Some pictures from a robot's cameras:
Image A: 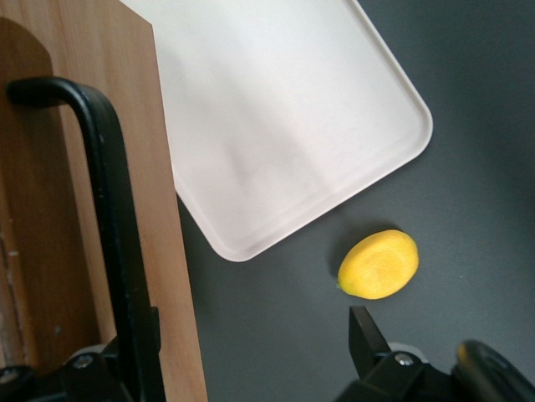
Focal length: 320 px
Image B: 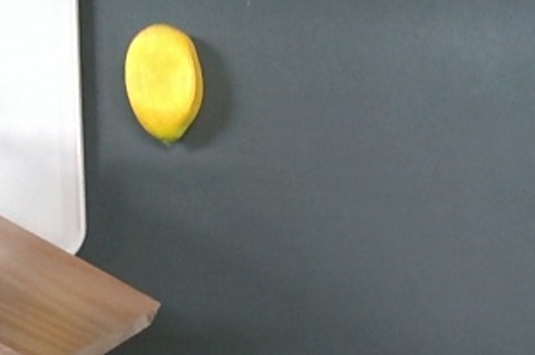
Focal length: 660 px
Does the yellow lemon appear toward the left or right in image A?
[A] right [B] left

[A] right

